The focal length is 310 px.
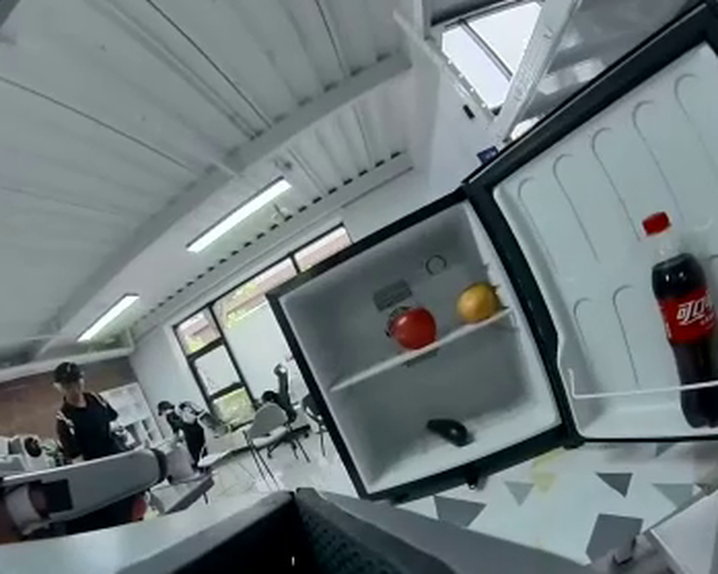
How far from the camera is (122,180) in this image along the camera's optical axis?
6.363ft

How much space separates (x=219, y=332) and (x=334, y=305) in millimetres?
3268

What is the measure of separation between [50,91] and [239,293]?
287.3cm

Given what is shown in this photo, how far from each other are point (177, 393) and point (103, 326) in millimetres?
1353

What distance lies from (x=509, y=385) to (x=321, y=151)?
3011 mm

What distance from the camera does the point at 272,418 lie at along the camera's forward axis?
3.055 metres

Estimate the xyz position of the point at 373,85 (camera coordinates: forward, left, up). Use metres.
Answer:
(2.344, -0.161, 1.598)

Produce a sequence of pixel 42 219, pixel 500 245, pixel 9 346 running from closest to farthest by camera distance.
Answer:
pixel 500 245, pixel 42 219, pixel 9 346

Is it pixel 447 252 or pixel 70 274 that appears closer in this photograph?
pixel 447 252

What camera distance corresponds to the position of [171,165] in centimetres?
215.8

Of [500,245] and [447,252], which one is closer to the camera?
[500,245]

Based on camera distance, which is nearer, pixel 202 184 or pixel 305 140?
pixel 202 184

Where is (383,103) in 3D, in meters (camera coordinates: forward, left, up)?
(2.895, -0.282, 1.760)

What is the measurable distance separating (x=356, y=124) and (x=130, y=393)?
172.74 inches

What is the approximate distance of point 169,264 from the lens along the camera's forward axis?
10.574 feet

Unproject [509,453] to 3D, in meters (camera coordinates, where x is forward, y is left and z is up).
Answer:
(0.493, -0.277, -0.282)

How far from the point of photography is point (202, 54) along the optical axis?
1.496m

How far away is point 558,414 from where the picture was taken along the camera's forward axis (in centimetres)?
48.2

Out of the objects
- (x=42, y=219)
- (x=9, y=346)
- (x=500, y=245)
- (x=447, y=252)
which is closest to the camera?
(x=500, y=245)

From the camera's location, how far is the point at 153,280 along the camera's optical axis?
3292 millimetres

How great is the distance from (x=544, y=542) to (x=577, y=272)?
0.348 meters

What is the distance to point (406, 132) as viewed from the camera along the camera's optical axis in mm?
3619

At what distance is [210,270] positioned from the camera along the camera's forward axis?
12.256 ft
